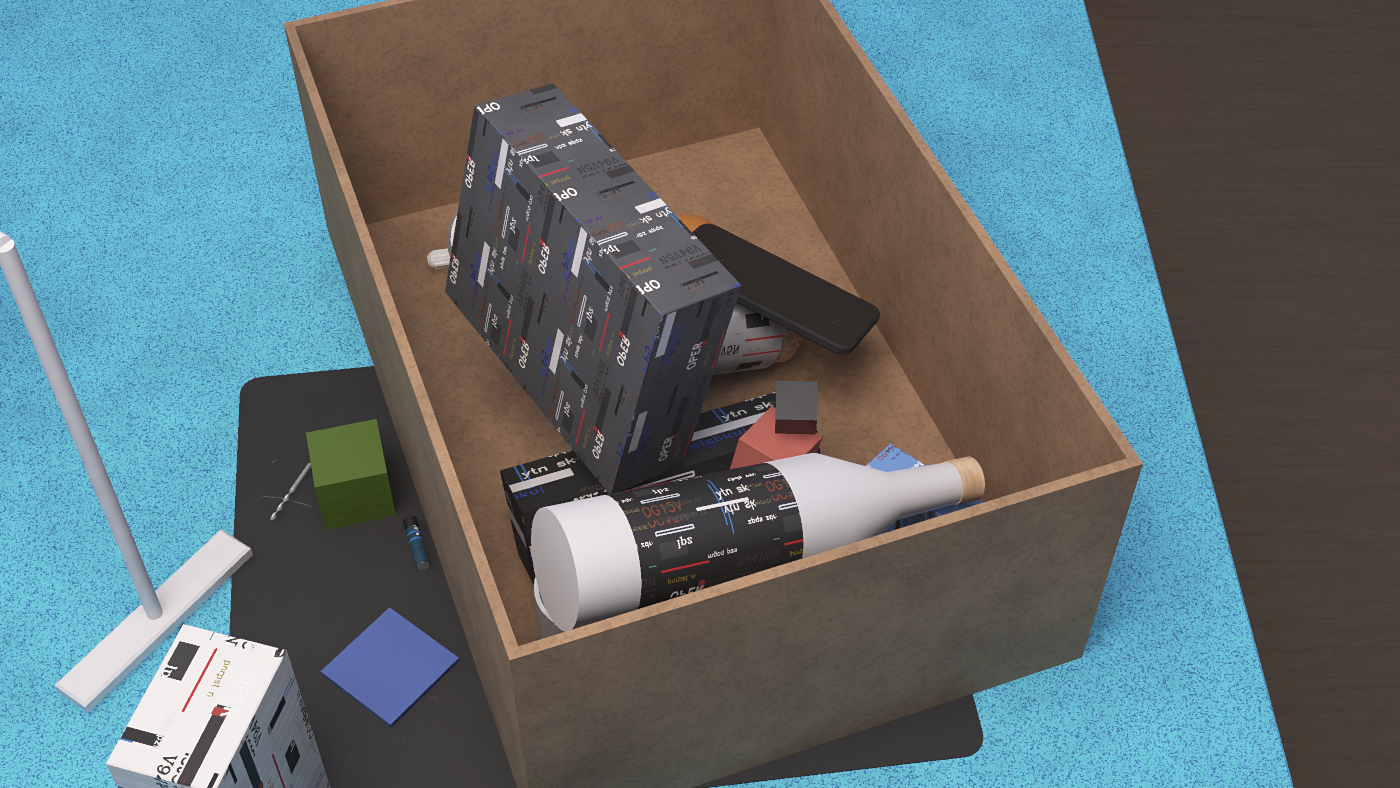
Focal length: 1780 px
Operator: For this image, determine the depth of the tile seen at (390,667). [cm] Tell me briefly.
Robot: 123.5cm from the camera.
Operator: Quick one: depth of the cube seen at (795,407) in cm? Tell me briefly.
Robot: Depth: 119.0cm.
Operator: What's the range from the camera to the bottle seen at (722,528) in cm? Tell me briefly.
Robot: About 107.7cm.
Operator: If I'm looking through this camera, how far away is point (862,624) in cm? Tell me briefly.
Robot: Point (862,624) sits about 110.4cm away.
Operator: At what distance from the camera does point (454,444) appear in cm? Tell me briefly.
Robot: About 136.7cm.
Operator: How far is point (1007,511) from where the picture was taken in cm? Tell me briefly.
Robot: Maybe 106.7cm.
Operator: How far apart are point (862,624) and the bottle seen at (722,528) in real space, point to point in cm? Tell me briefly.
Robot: Approximately 11.0cm.
